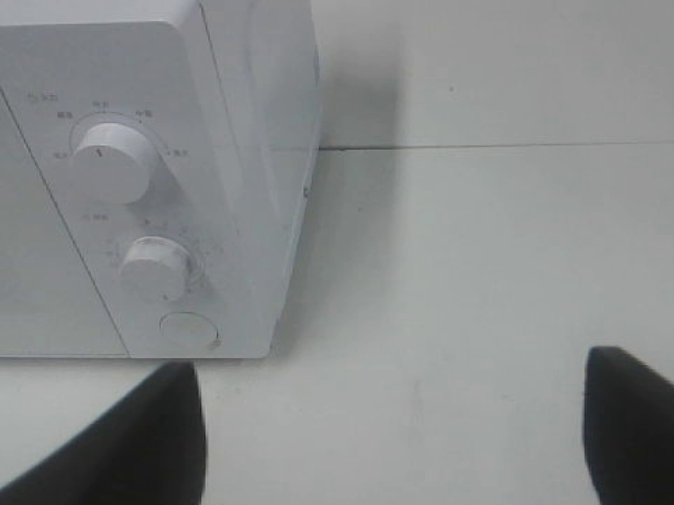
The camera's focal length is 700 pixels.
Measure how far the microwave at column 126, row 105 is from the gripper's fingertips. Reply in plain English. Answer: Looks like 25.0 centimetres.
How far should the end effector advance along its axis to be level with the knob at column 115, row 161? Reply in plain English. Answer: Around 21.9 centimetres to go.
Do I correct left or right to get aligned with the knob at column 115, row 161? Reply in plain English. Answer: Left, that's it.
